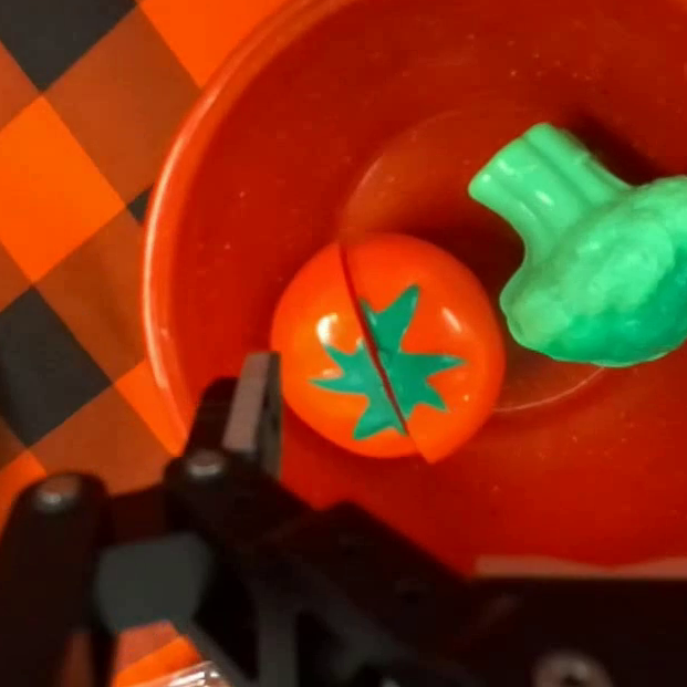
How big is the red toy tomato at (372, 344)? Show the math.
Physical size ~ 5.8 cm
Edge pixels: (271, 336), (502, 355)
Size in pixels = sqrt((502 - 271)**2 + (355 - 336)**2) = 232 px
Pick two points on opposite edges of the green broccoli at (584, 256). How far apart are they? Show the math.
Physical size ~ 4.6 cm
Edge pixels: (549, 355), (614, 176)
Size in pixels = sqrt((614 - 549)**2 + (355 - 176)**2) = 190 px
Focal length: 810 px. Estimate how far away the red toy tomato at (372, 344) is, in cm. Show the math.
Distance = focal length * physical size / size in pixels = 810 * 5.8 / 232 = 20.2 cm
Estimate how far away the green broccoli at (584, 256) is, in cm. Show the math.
Distance = focal length * physical size / size in pixels = 810 * 4.6 / 190 = 19.6 cm
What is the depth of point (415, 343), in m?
0.195
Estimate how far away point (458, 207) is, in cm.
22.7
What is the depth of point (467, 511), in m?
0.224
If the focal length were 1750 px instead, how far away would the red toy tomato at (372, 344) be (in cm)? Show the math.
Distance = focal length * physical size / size in pixels = 1750 * 5.8 / 232 = 43.8 cm
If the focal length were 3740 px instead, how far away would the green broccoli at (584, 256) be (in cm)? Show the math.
Distance = focal length * physical size / size in pixels = 3740 * 4.6 / 190 = 90.5 cm
